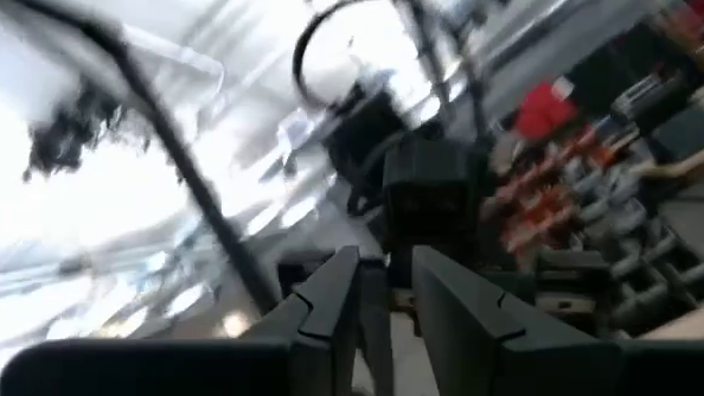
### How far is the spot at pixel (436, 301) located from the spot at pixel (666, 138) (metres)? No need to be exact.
2.28 m

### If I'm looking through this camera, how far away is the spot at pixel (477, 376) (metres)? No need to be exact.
0.07 m

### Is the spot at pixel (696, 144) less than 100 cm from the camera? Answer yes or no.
no

